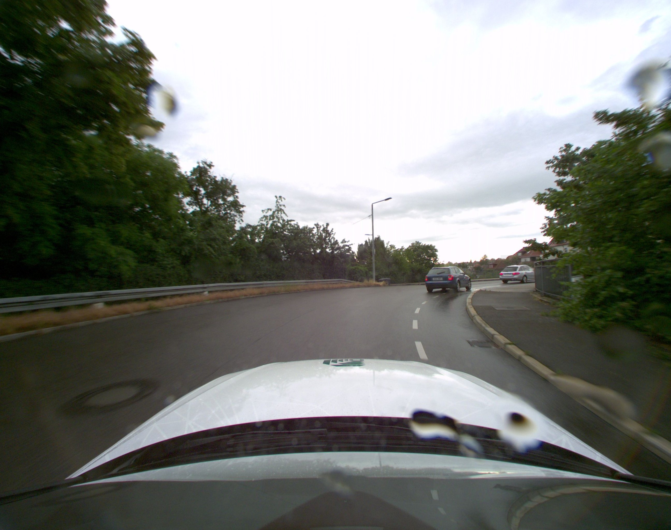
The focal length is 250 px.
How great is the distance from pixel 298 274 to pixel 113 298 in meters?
13.6

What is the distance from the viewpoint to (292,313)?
811 centimetres

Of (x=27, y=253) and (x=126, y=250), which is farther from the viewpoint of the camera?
(x=126, y=250)

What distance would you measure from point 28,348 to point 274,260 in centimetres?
1528

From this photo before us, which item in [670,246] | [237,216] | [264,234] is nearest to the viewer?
[670,246]

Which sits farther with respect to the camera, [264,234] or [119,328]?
[264,234]

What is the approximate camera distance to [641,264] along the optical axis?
498cm

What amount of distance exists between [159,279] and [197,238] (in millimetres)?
3275

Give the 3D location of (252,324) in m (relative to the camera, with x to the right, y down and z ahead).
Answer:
(-2.30, 1.57, 6.58)

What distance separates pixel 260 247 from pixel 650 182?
22000 mm

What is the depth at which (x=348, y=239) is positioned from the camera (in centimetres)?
2508

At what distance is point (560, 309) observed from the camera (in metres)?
5.75

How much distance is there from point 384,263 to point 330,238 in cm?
941

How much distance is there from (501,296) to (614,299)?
4103 mm

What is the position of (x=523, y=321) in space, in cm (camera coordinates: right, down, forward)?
(413, 129, 568)

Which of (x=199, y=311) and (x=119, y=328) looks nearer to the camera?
(x=119, y=328)

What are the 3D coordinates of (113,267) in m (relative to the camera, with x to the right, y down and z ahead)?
(-8.19, 0.14, 9.08)

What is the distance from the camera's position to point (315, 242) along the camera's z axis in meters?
23.7

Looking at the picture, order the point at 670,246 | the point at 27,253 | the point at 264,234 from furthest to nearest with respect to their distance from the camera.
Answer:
1. the point at 264,234
2. the point at 27,253
3. the point at 670,246

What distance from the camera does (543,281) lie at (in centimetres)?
855

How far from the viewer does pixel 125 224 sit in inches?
483

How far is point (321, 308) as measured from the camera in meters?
9.04

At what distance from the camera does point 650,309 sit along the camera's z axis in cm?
436
